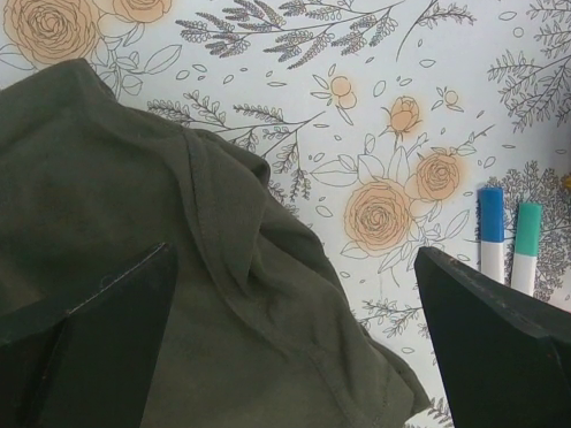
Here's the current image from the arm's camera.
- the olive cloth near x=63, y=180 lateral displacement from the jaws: left 94 millimeters
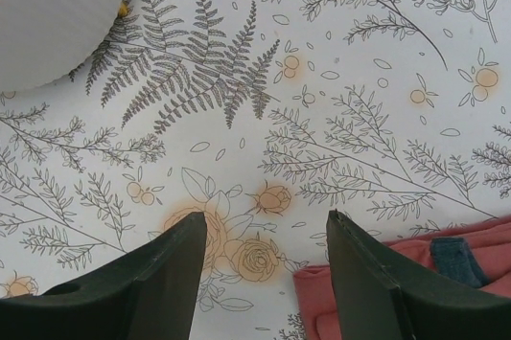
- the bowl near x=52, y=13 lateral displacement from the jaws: left 94 millimeters
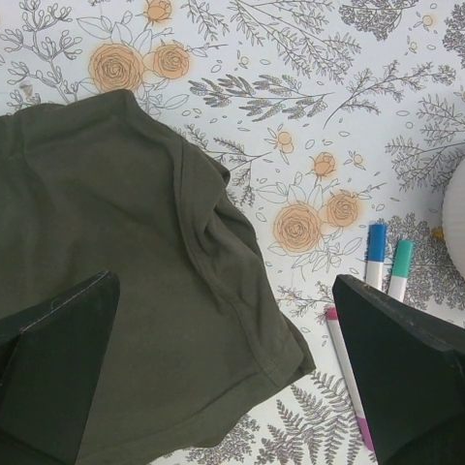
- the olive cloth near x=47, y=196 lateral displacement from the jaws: left 117 millimeters
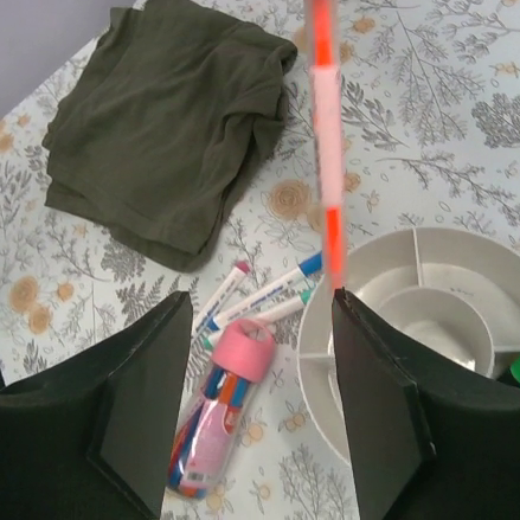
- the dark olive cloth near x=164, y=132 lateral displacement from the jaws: left 101 millimeters
